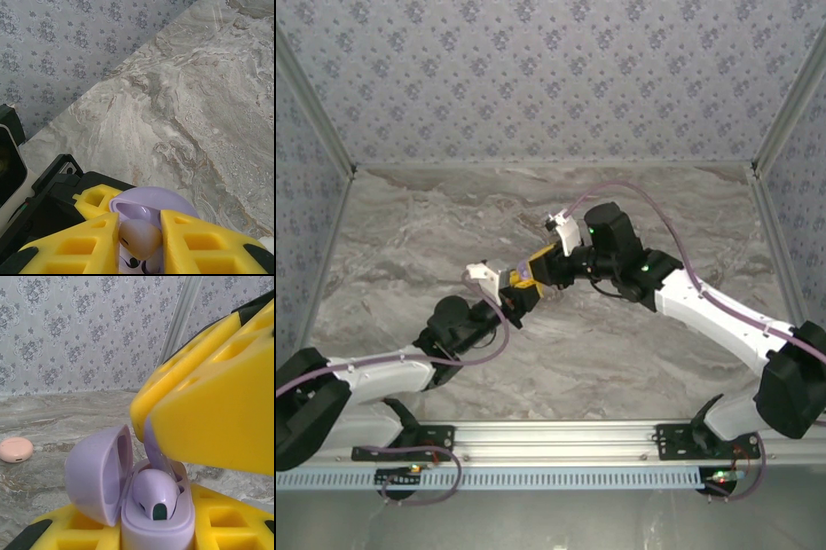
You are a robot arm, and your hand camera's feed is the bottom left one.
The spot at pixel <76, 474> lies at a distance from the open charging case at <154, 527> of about 2 cm.
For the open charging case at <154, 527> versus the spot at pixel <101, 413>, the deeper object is the spot at pixel <101, 413>.
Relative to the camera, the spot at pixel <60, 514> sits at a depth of 6 cm.
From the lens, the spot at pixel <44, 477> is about 35 cm away.
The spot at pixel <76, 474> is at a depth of 6 cm.
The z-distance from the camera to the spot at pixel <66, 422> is 50 cm.
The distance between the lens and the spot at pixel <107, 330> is 64 cm.
